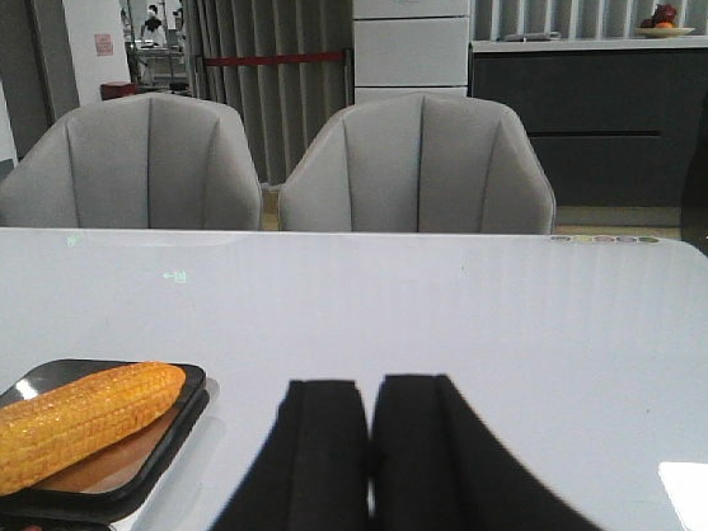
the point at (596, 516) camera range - 38cm
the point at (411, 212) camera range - 118cm
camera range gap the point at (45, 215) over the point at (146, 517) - 78cm
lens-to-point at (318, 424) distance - 11cm
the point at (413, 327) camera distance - 62cm
